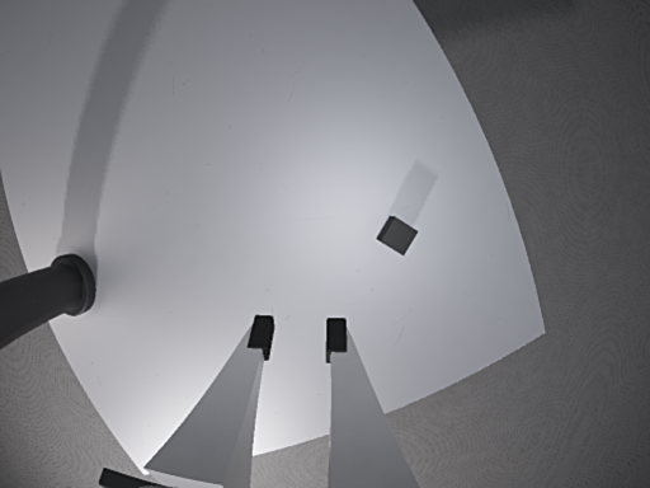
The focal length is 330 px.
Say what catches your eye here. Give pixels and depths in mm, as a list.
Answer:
- cube (396, 235): 349 mm

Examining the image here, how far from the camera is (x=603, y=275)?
102.6 centimetres

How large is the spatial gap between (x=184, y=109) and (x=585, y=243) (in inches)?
53.32

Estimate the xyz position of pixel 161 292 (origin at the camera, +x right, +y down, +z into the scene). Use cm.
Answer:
(-21.0, 6.3, 39.1)

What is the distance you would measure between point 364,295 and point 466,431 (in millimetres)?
1115

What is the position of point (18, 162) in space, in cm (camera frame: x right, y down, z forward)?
(-50.3, -13.4, 37.2)

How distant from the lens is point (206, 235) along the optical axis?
0.382 m

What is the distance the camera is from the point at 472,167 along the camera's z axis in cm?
37.0

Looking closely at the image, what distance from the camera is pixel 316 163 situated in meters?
0.372

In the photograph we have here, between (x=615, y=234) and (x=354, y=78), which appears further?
(x=615, y=234)

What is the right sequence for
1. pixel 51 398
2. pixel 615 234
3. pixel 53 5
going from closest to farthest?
pixel 53 5
pixel 615 234
pixel 51 398

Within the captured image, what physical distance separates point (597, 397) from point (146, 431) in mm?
1765

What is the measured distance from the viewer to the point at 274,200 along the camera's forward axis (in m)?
0.377

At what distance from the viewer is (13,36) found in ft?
1.127

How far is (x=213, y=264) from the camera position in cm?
38.6

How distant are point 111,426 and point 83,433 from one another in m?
1.255

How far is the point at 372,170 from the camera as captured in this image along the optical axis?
14.65 inches
